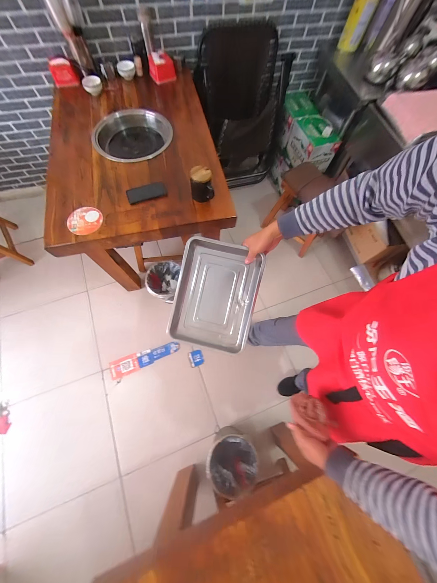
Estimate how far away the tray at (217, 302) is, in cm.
66.4
